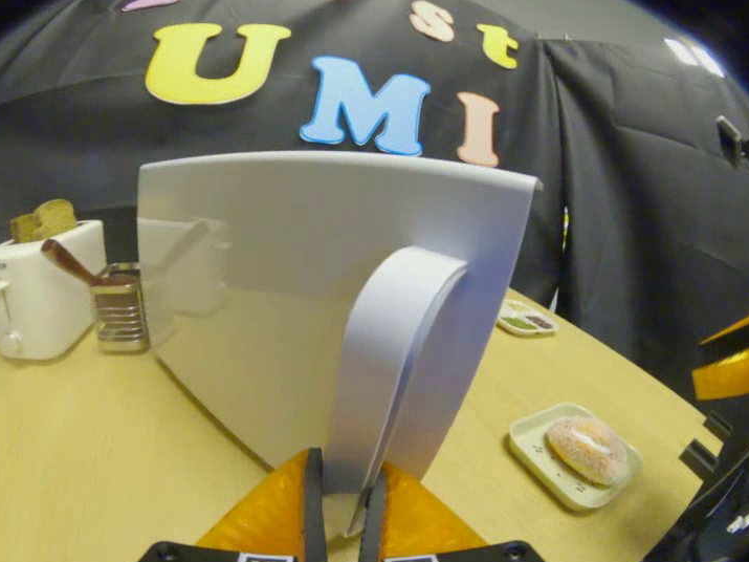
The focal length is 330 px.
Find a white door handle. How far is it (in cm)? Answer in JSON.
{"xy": [394, 360], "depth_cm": 8.9}
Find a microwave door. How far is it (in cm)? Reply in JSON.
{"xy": [301, 256], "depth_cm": 14.1}
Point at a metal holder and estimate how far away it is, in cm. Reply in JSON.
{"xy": [123, 306], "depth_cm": 35.5}
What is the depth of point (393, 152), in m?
0.821
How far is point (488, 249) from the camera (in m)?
0.095
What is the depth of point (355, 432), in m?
0.104
